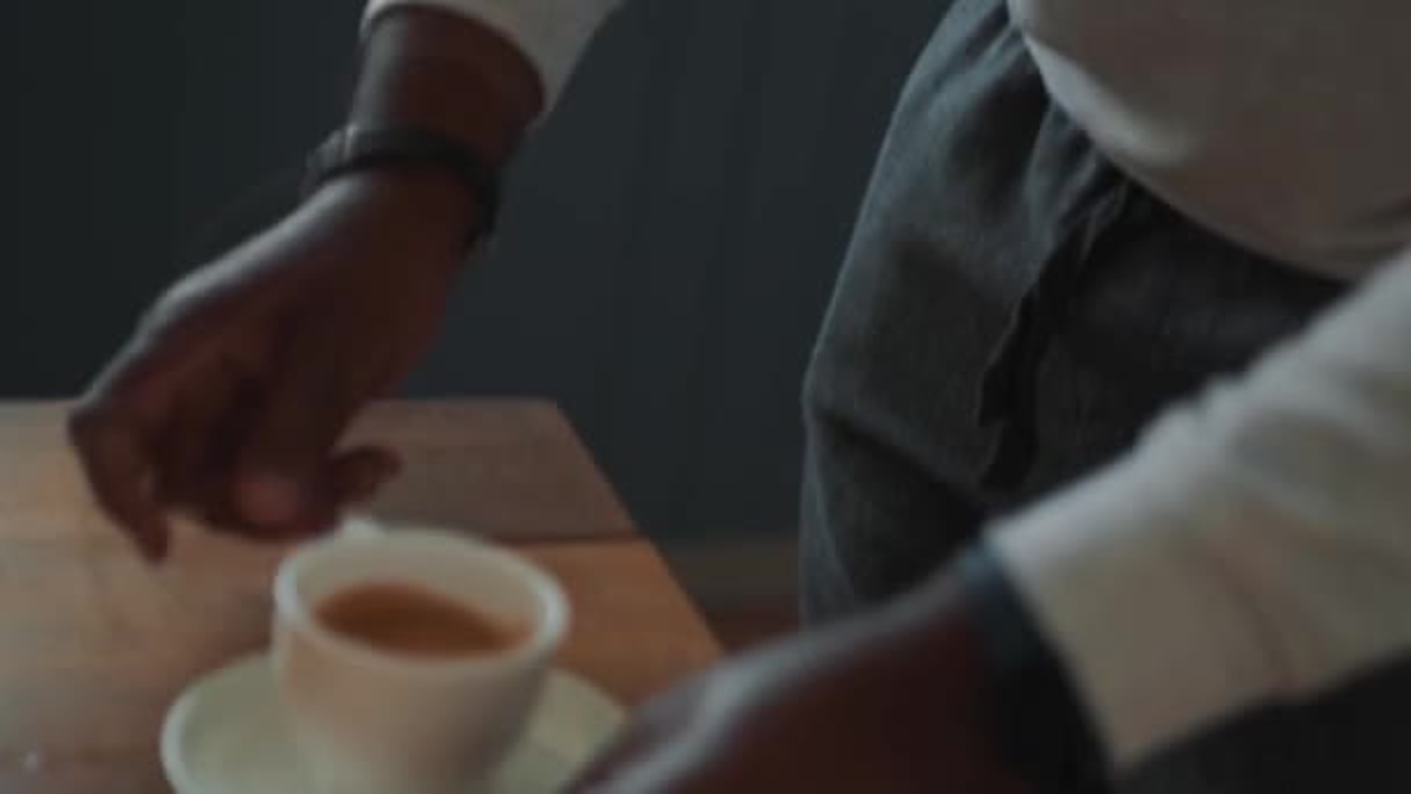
### Find the depth of the wristwatch at (x=404, y=152).
A) 87.6 in
B) 43.4 in
C) 176.8 in
D) 357.0 in
B

